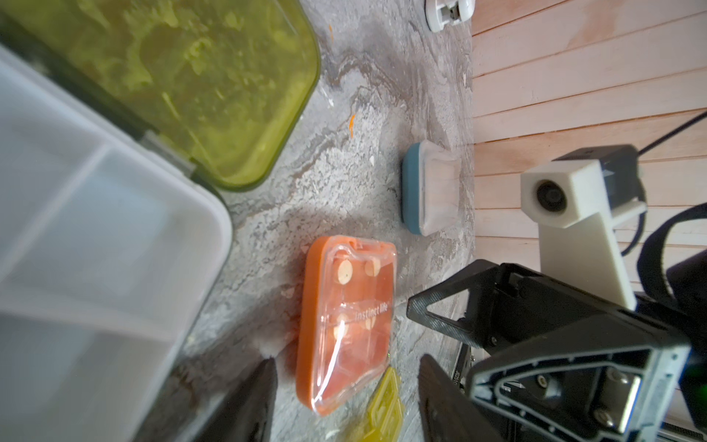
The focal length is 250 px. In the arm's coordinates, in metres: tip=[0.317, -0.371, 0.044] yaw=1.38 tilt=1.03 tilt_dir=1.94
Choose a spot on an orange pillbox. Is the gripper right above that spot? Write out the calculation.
Orange pillbox: at (344, 321)
Spot straight below the gripper: (331, 359)
Gap right in the picture ≈ 0.009 m
Gap up in the picture ≈ 0.013 m
Picture right, in the arm's axes = (cos(yaw), sin(yaw)) = (cos(1.38), sin(1.38)) = (0.190, 0.982)
Picture up, in the arm's axes = (-sin(yaw), cos(yaw)) = (-0.982, 0.190)
Move = gap right * picture right + gap up * picture up = 0.009 * (0.190, 0.982) + 0.013 * (-0.982, 0.190) = (-0.011, 0.011) m
New position = tip + move = (0.317, -0.371) + (-0.011, 0.011) = (0.306, -0.360) m
Distance to move = sqrt((-0.011)^2 + 0.011^2) = 0.016 m
Lined up (within 0.02 m)? 0.016 < 0.02, so yes
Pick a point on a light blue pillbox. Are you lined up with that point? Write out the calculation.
Light blue pillbox: at (428, 187)
Spot straight below the gripper: (331, 359)
Gap right in the picture ≈ 0.112 m
Gap up in the picture ≈ 0.079 m
Picture right, in the arm's axes = (cos(yaw), sin(yaw)) = (cos(1.38), sin(1.38)) = (0.190, 0.982)
Picture up, in the arm's axes = (-sin(yaw), cos(yaw)) = (-0.982, 0.190)
Move = gap right * picture right + gap up * picture up = 0.112 * (0.190, 0.982) + 0.079 * (-0.982, 0.190) = (-0.056, 0.125) m
New position = tip + move = (0.317, -0.371) + (-0.056, 0.125) = (0.261, -0.246) m
Distance to move = sqrt((-0.056)^2 + 0.125^2) = 0.137 m
Lined up (within 0.02 m)? 0.137 >= 0.02, so no
